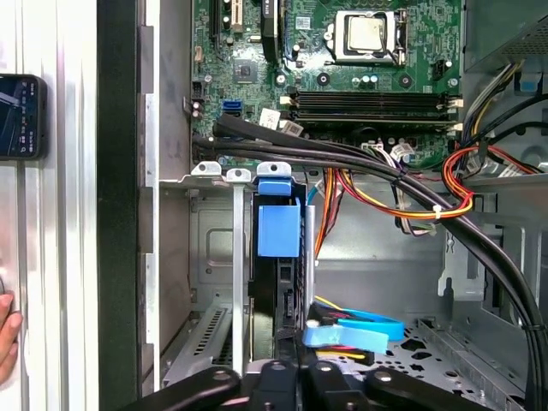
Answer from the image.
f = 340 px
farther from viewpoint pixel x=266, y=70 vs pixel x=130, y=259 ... pixel x=266, y=70
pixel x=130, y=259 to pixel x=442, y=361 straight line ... 23.3 centimeters
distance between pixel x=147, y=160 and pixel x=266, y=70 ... 18.6 centimeters
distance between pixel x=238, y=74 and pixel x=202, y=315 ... 21.8 centimeters
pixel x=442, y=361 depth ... 25.1 centimeters
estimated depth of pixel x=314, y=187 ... 26.1 centimeters
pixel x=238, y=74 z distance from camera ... 30.6 centimeters
